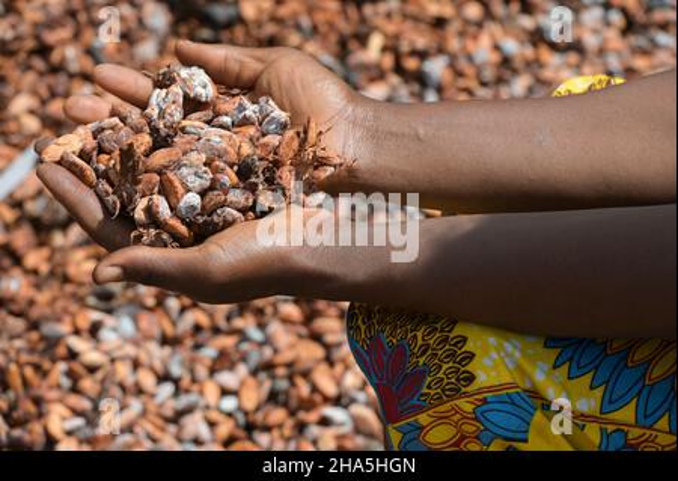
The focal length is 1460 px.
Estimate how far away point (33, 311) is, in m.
1.009
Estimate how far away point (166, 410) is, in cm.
98.6
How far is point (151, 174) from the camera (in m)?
0.803
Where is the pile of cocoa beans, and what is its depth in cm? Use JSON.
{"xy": [195, 159], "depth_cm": 80.4}
